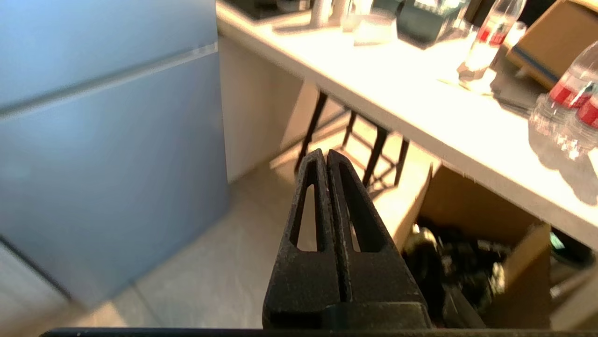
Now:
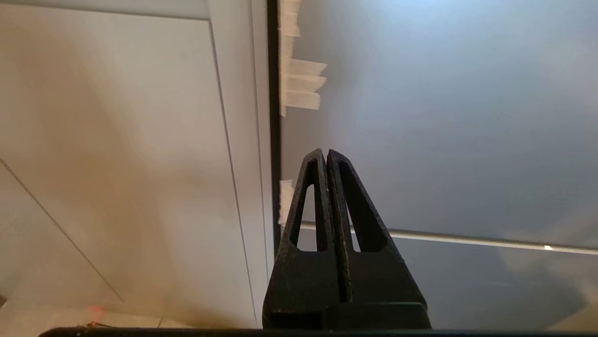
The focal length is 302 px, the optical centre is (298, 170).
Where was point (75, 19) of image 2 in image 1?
out of view
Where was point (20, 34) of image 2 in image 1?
out of view
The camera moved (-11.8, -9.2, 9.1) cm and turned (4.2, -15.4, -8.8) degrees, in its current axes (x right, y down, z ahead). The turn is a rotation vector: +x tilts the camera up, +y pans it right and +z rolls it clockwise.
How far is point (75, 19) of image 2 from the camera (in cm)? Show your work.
Same point in image 1: out of view, so can't triangulate
Depth ≈ 36.7 cm
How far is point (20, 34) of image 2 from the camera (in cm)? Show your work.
Same point in image 1: out of view, so can't triangulate
Depth ≈ 37.5 cm
